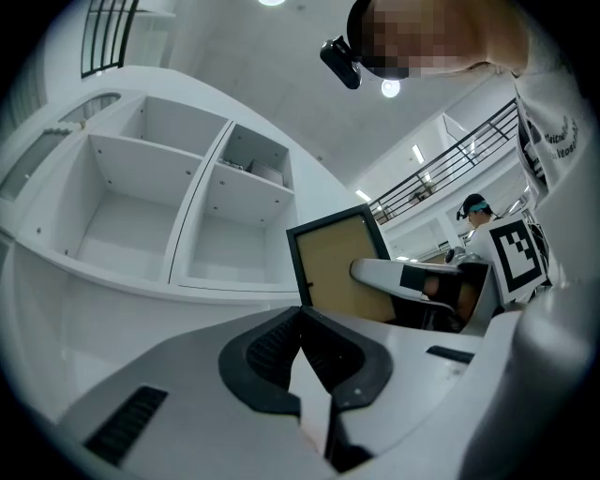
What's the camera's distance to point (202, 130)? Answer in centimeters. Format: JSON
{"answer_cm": 43.8}

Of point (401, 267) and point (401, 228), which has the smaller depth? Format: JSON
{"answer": "point (401, 267)"}

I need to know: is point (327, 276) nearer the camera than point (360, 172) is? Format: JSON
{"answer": true}

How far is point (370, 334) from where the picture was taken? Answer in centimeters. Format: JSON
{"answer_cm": 6.2}

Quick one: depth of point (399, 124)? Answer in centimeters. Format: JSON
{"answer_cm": 241.1}

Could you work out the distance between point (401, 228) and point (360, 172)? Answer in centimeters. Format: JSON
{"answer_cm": 190.4}

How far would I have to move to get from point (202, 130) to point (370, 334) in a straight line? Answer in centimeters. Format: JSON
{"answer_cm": 77.4}

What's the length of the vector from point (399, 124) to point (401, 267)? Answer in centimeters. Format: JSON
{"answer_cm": 424.3}

